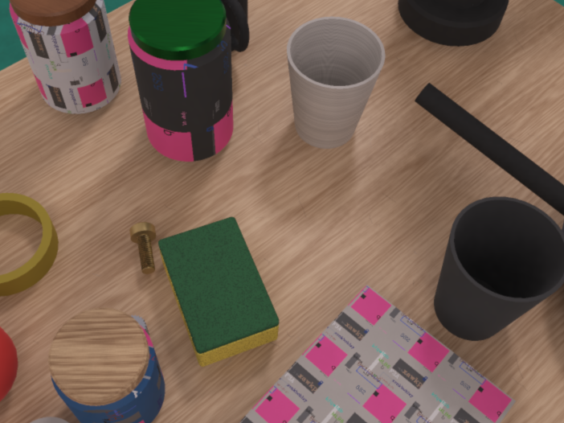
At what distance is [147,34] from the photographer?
55.2cm

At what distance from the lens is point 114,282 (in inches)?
23.73

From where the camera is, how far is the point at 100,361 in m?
0.463

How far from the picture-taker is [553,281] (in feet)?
1.693

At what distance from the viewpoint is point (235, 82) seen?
0.731m

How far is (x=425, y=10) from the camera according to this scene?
0.750 metres

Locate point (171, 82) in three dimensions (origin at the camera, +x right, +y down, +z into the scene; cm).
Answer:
(-9.2, -10.7, 57.3)

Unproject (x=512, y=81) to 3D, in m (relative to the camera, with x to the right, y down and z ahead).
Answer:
(0.249, -0.140, 0.748)

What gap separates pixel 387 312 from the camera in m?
0.561

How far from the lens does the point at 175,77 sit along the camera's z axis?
0.567m

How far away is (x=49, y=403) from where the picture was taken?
0.545m

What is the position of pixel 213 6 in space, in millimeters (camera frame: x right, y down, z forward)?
(-57, -170, 572)
